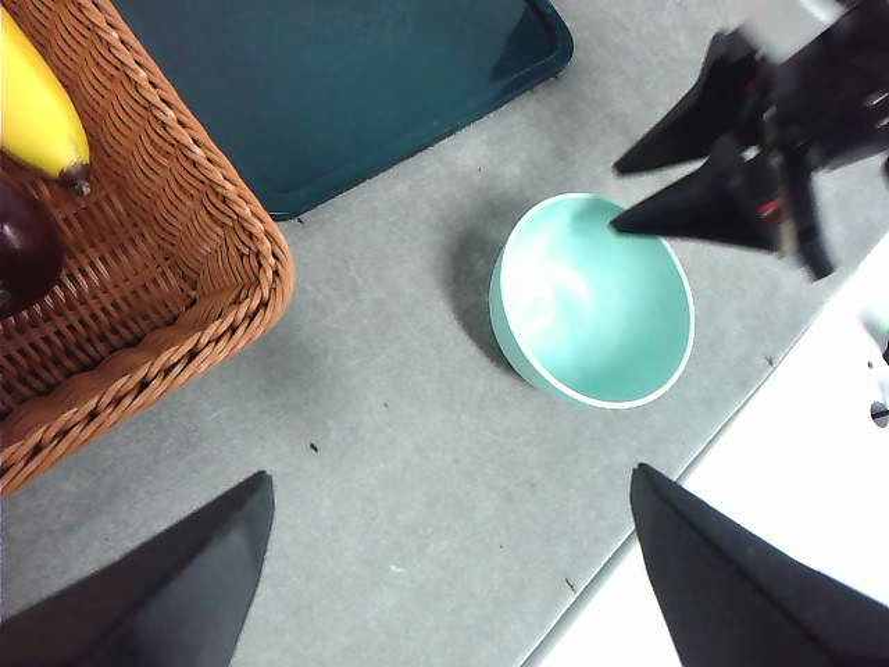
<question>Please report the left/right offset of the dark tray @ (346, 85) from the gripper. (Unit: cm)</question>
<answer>6.5 centimeters left</answer>
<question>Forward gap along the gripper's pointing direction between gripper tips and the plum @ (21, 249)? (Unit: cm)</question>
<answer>12.9 centimeters</answer>
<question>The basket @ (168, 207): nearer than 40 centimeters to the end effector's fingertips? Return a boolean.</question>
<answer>true</answer>
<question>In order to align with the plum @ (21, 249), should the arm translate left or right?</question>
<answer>left</answer>
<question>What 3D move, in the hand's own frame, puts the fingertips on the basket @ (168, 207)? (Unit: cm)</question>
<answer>13.1 centimeters left / 2.4 centimeters up / 18.5 centimeters forward</answer>
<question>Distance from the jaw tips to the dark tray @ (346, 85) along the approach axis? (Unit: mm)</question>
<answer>293 millimeters</answer>
